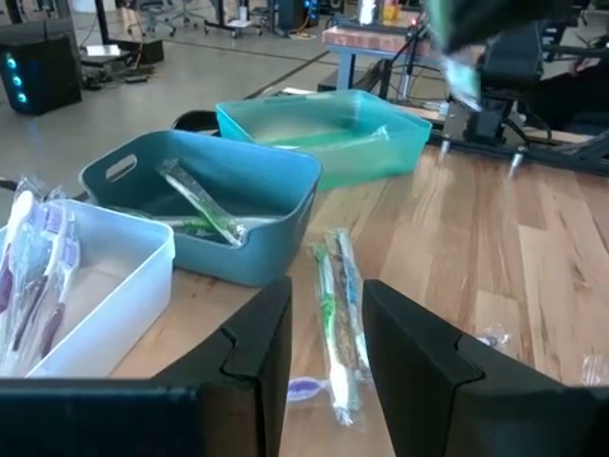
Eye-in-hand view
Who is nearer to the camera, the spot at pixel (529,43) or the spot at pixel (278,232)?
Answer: The spot at pixel (278,232) is in front.
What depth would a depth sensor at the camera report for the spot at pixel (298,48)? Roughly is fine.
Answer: It's roughly 527 cm from the lens.
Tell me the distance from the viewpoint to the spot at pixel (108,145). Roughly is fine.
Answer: About 269 cm from the camera.
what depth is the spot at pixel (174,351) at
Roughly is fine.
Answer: 30 cm, roughly.
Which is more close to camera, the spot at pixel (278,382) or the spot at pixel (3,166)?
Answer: That would be the spot at pixel (278,382).
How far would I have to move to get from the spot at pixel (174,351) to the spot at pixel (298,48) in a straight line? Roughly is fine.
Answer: Best guess: 551 cm.
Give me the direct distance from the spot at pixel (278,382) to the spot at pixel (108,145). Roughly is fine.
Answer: Looks like 298 cm.
